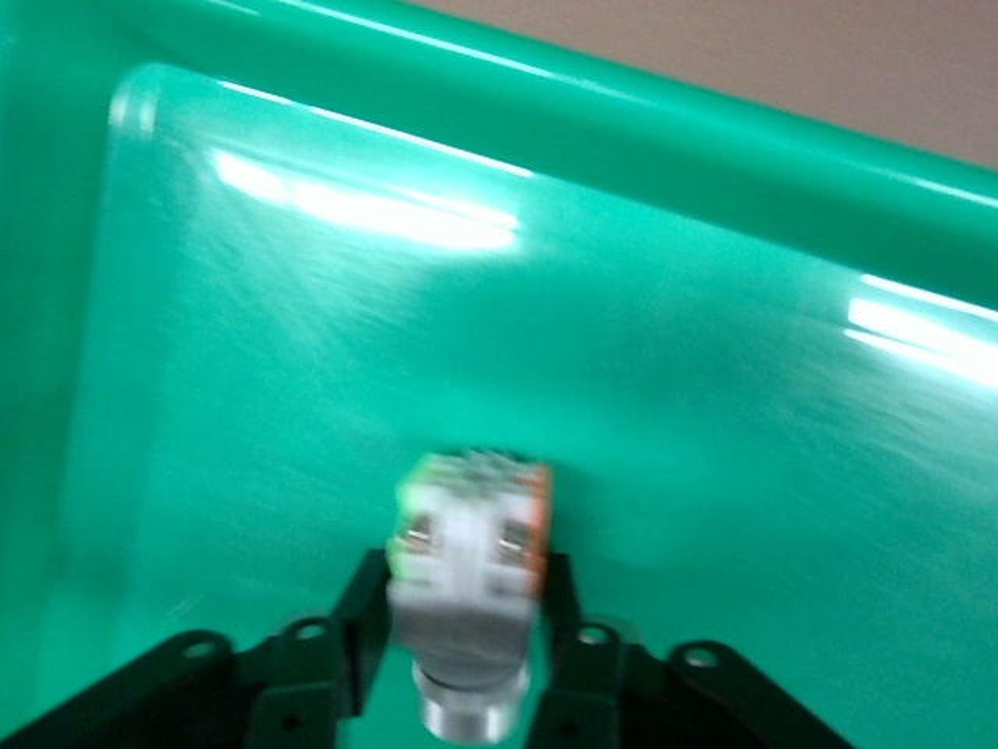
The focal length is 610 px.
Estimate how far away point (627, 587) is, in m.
0.159
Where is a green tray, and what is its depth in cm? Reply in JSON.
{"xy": [468, 281], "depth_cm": 14.8}
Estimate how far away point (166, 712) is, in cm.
9.5
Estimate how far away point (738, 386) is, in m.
0.146
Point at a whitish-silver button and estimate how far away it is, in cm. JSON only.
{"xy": [468, 539], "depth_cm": 12.7}
